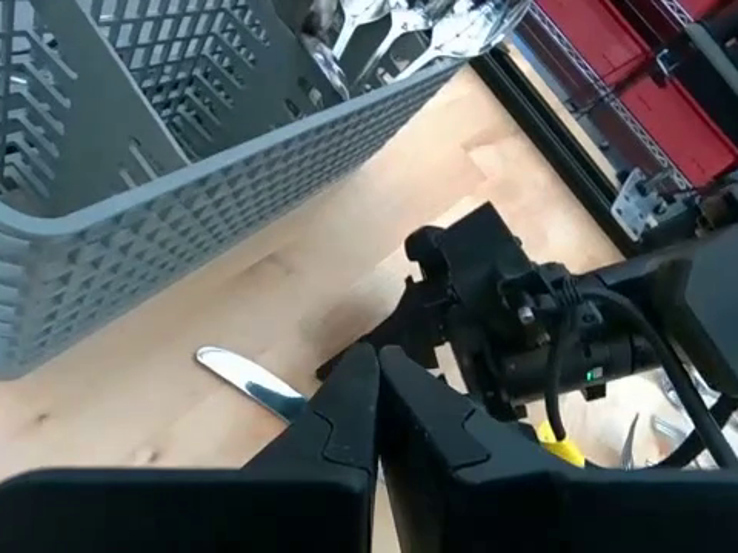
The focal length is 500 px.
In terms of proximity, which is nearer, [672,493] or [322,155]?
[672,493]

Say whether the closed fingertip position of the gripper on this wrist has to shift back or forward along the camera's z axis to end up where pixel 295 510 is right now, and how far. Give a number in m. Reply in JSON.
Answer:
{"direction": "back", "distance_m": 0.075}

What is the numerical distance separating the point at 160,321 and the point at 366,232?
0.18m

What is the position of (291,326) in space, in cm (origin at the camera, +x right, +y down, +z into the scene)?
(-4.7, 3.0, 29.8)

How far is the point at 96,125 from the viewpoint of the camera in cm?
16.6

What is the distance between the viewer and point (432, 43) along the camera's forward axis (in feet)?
0.94

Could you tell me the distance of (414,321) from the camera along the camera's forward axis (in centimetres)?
27.7

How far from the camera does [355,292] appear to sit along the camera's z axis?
13.49 inches

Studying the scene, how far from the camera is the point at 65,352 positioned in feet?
0.71

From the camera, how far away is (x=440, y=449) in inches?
2.53

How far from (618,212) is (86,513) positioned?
2.258ft

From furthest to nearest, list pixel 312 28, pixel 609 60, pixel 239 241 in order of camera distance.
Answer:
pixel 609 60
pixel 239 241
pixel 312 28

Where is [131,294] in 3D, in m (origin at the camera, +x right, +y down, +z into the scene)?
(-0.105, 0.008, 0.211)

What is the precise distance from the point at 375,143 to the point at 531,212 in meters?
0.27

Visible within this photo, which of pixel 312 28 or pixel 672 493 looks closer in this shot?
pixel 672 493

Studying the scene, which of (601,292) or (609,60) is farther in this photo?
(609,60)

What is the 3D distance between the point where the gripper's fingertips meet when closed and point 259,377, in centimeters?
17.3

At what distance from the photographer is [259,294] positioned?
11.58 inches

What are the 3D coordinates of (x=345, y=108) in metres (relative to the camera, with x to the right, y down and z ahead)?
(-0.010, -0.070, 0.207)

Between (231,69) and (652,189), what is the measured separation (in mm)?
644

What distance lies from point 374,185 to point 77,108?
0.875ft

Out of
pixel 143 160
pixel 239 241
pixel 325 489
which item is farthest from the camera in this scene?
pixel 239 241

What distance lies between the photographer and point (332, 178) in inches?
13.60

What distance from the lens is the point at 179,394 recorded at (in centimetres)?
23.8

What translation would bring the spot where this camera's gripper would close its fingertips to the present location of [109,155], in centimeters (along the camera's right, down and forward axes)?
(-9.3, -6.3, 6.0)

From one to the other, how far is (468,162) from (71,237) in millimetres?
460

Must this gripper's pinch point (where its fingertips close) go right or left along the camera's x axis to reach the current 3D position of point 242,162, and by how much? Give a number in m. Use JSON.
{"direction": "left", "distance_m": 0.044}
